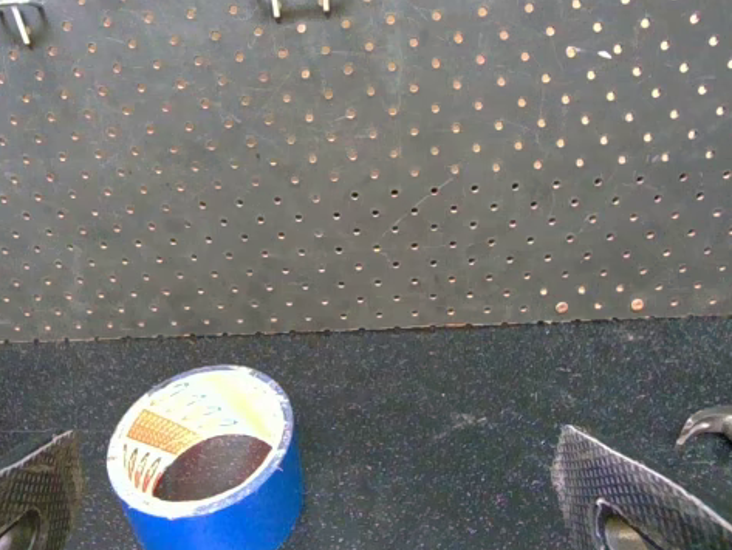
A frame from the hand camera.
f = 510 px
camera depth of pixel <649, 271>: 363mm
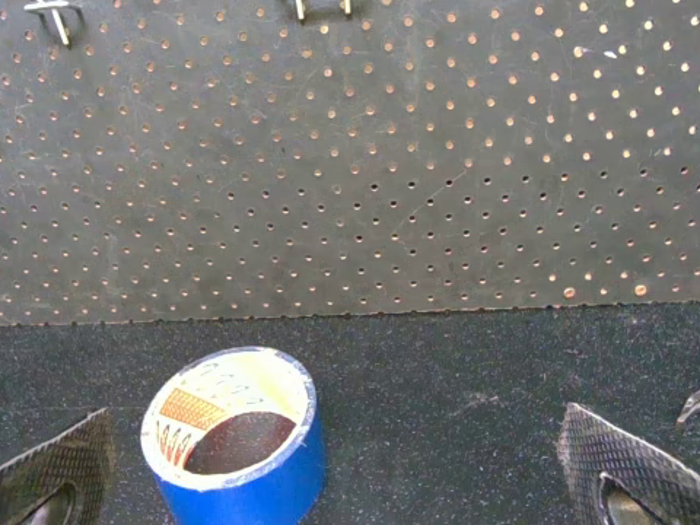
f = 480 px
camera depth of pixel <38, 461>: 73mm
